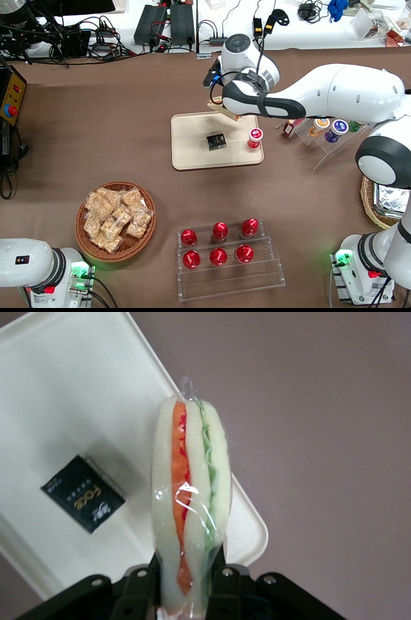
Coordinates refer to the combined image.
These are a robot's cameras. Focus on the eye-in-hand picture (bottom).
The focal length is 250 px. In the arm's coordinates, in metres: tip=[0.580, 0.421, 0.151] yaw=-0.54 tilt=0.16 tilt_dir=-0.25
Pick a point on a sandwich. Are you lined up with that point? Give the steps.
Sandwich: at (190, 505)
Where the gripper would land: (192, 551)
Offset right in the picture ≈ -0.004 m
Offset up in the picture ≈ 0.037 m
Picture right, in the arm's axes = (cos(yaw), sin(yaw)) = (cos(-0.54), sin(-0.54)) = (0.858, -0.514)
Picture up, in the arm's axes = (-sin(yaw), cos(yaw)) = (0.514, 0.858)
Move = offset right * picture right + offset up * picture up = -0.004 * (0.858, -0.514) + 0.037 * (0.514, 0.858) = (0.016, 0.034) m
Target = tip + move = (0.580, 0.421) + (0.016, 0.034) = (0.596, 0.455) m
Distance to move = sqrt(0.016^2 + 0.034^2) = 0.038 m
Lined up (within 0.02 m)? 0.038 >= 0.02, so no
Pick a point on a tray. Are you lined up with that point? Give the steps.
Tray: at (77, 395)
Where the gripper would land: (192, 551)
Offset right in the picture ≈ -0.118 m
Offset up in the picture ≈ 0.126 m
Picture right, in the arm's axes = (cos(yaw), sin(yaw)) = (cos(-0.54), sin(-0.54)) = (0.858, -0.514)
Picture up, in the arm's axes = (-sin(yaw), cos(yaw)) = (0.514, 0.858)
Move = offset right * picture right + offset up * picture up = -0.118 * (0.858, -0.514) + 0.126 * (0.514, 0.858) = (-0.036, 0.169) m
Target = tip + move = (0.580, 0.421) + (-0.036, 0.169) = (0.544, 0.590) m
Distance to move = sqrt((-0.036)^2 + 0.169^2) = 0.173 m
Lined up (within 0.02 m)? 0.173 >= 0.02, so no
